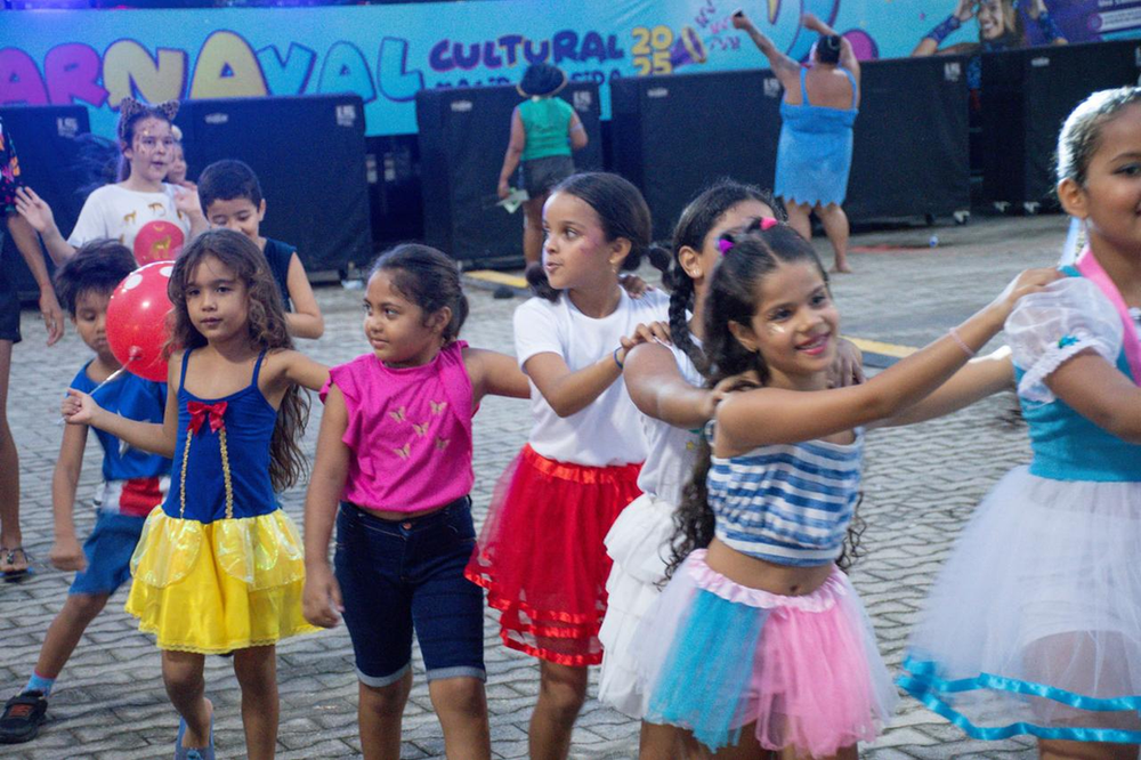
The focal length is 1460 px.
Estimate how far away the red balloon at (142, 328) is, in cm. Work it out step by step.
Opposite edges: (152, 262), (145, 379)
Physical size ≈ 32.7 cm
Size in the image = √((152 - 145)² + (379 - 262)²) = 117 px
Distance = focal length × physical size / size in the image = 1460 × 32.7 / 117 = 408.1 cm
